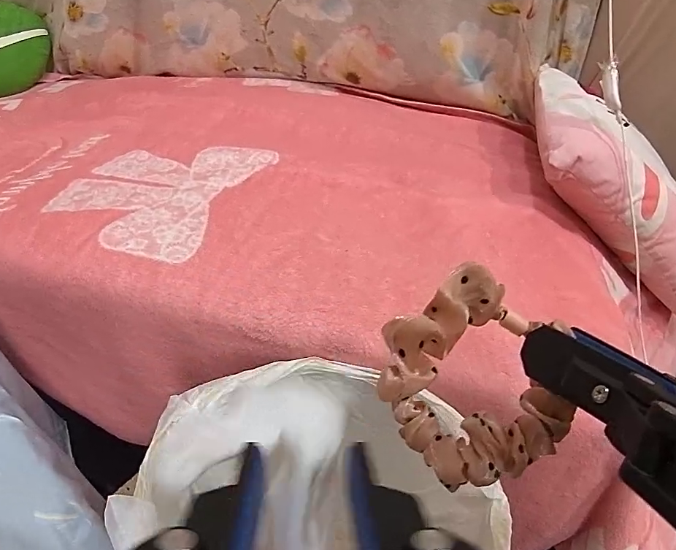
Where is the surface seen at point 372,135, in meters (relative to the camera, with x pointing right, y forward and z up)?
(0.057, 0.692, 0.223)

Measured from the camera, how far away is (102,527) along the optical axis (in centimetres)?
23.0

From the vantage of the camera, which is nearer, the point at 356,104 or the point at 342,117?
the point at 342,117

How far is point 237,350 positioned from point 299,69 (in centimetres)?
72.9

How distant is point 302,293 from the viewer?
1.248 ft

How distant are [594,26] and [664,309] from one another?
52.3 centimetres

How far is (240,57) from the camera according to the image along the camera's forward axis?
0.89 meters

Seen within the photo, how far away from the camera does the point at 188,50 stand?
889mm

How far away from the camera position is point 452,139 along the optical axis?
731 millimetres

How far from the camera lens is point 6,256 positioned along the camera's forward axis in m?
0.38

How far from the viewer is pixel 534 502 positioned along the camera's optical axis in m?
0.36

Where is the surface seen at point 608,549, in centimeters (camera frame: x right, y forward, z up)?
(28.8, 33.5, -26.6)

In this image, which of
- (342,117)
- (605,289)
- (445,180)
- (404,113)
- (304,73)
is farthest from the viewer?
(304,73)

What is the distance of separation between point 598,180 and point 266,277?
0.43m

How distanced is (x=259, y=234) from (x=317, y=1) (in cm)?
60.2

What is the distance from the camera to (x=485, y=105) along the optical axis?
2.747 feet

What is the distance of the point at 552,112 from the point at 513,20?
270mm

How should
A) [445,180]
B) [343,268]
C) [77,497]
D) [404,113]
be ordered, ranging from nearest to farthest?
[77,497] → [343,268] → [445,180] → [404,113]

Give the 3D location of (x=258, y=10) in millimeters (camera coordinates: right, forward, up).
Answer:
(-150, 801, 551)

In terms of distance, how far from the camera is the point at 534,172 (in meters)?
0.69

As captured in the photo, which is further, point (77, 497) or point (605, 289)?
point (605, 289)

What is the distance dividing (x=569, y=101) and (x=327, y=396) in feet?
1.92

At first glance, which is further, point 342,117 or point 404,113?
point 404,113
